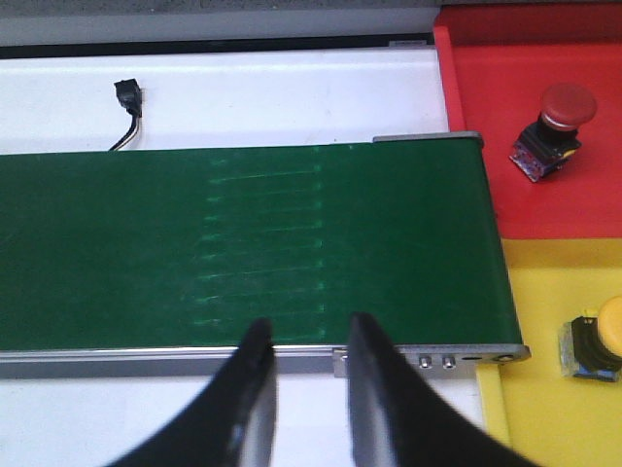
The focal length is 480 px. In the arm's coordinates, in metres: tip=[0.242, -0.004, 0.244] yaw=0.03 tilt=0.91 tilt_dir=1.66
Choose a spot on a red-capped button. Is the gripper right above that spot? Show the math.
Red-capped button: at (569, 106)
Where the gripper would land: (345, 443)
Error right in the image ~ 0.172 m
Error up in the image ~ 0.216 m
Image right, in the arm's axes = (cos(yaw), sin(yaw)) = (cos(0.03), sin(0.03)) = (1.000, 0.030)
Image up, in the arm's axes = (-sin(yaw), cos(yaw)) = (-0.030, 1.000)
Move = error right * image right + error up * image up = 0.172 * (1.000, 0.030) + 0.216 * (-0.030, 1.000) = (0.166, 0.221) m
New position = tip + move = (0.242, -0.004) + (0.166, 0.221) = (0.408, 0.217) m
Distance to move = sqrt(0.166**2 + 0.221**2) = 0.276 m
Lined up (within 0.02 m)? 0.276 >= 0.02, so no
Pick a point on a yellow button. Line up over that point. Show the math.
Yellow button: at (609, 315)
Where the gripper would land: (345, 443)
Error right in the image ~ 0.154 m
Error up in the image ~ 0.062 m
Image right, in the arm's axes = (cos(yaw), sin(yaw)) = (cos(0.03), sin(0.03)) = (1.000, 0.030)
Image up, in the arm's axes = (-sin(yaw), cos(yaw)) = (-0.030, 1.000)
Move = error right * image right + error up * image up = 0.154 * (1.000, 0.030) + 0.062 * (-0.030, 1.000) = (0.152, 0.067) m
New position = tip + move = (0.242, -0.004) + (0.152, 0.067) = (0.394, 0.063) m
Distance to move = sqrt(0.152**2 + 0.067**2) = 0.166 m
Already lined up (within 0.02 m)? 0.166 >= 0.02, so no
